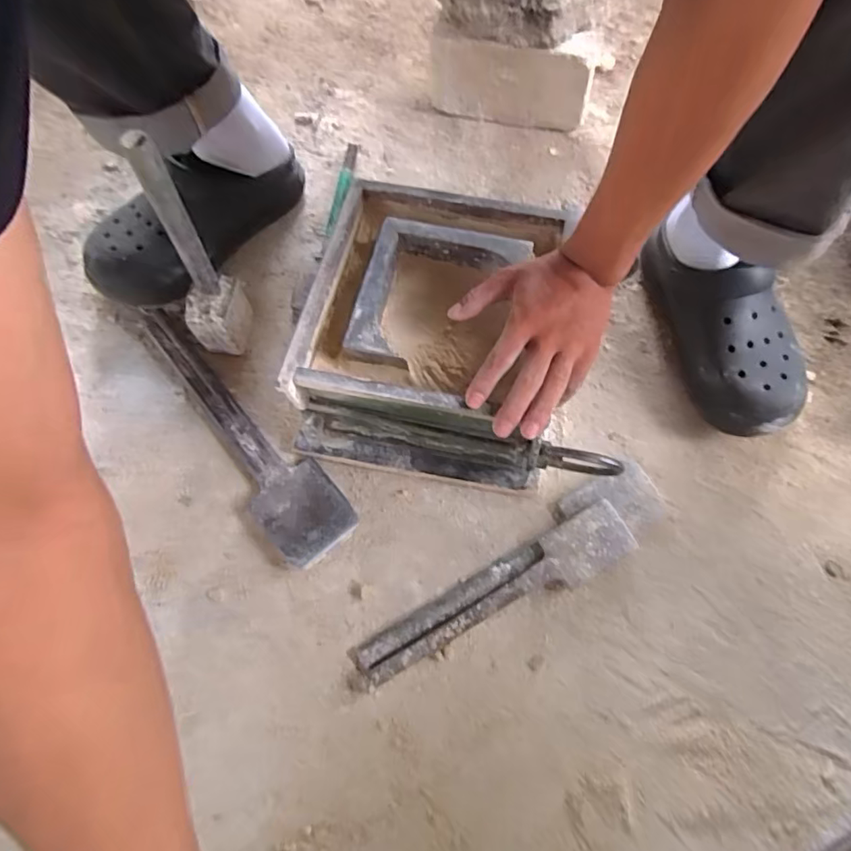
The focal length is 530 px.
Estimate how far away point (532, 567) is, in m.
0.496
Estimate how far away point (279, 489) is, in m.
0.538
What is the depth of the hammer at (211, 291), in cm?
48.7
